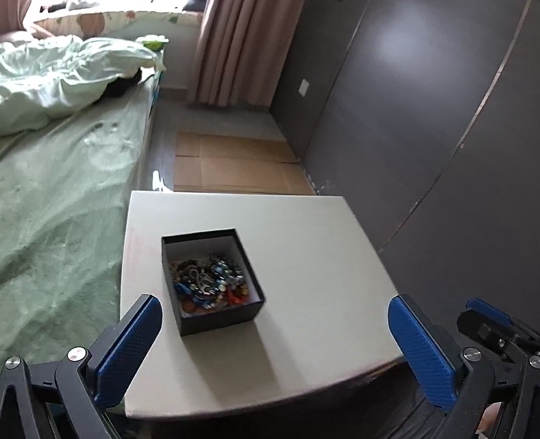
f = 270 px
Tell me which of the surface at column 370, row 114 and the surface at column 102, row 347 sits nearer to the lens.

the surface at column 102, row 347

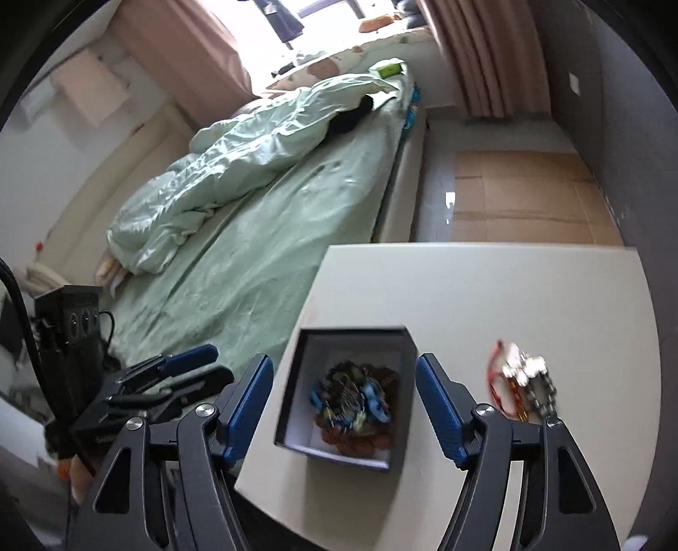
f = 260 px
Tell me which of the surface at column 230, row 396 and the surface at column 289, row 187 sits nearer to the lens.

the surface at column 230, row 396

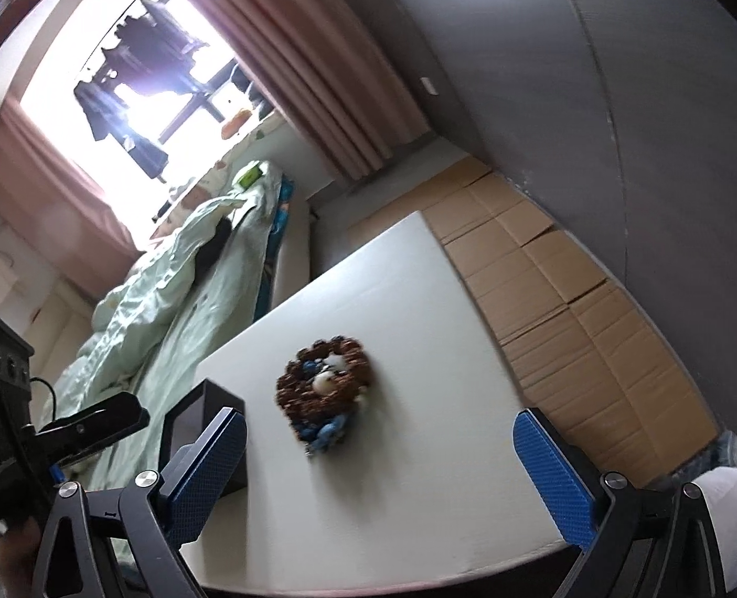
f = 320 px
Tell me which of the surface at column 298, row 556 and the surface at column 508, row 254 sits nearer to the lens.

the surface at column 298, row 556

